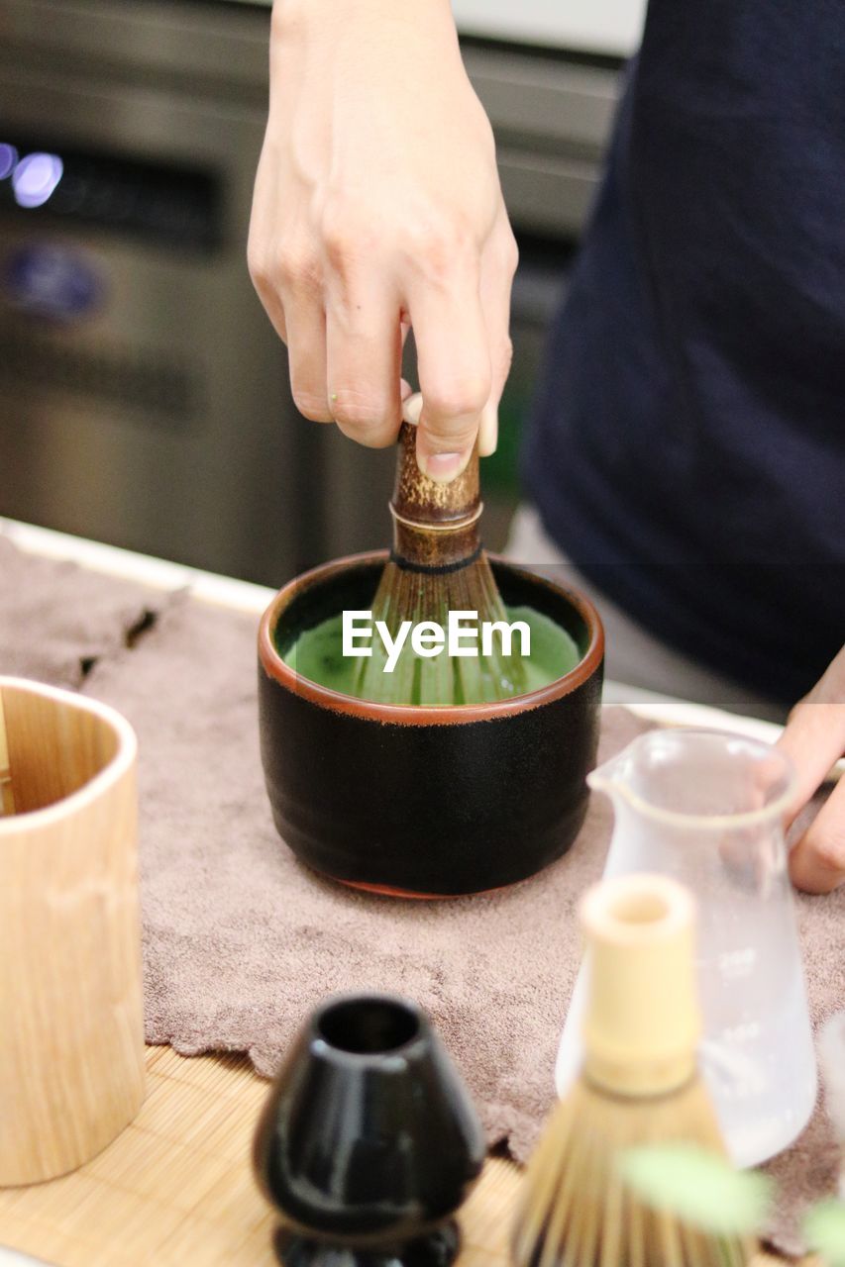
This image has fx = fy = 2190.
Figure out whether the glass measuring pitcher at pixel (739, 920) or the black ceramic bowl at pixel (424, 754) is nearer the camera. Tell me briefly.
The glass measuring pitcher is closest.

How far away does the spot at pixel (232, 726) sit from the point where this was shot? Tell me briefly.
It's roughly 85 cm from the lens.

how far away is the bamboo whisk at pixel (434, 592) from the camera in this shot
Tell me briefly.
It's 76 cm away.

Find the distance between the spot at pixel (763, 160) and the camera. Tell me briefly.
The spot at pixel (763, 160) sits about 90 cm away.

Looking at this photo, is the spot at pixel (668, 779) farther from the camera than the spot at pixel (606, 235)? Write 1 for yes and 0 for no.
0

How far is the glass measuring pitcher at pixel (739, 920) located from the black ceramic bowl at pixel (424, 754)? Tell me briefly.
Approximately 14 cm.

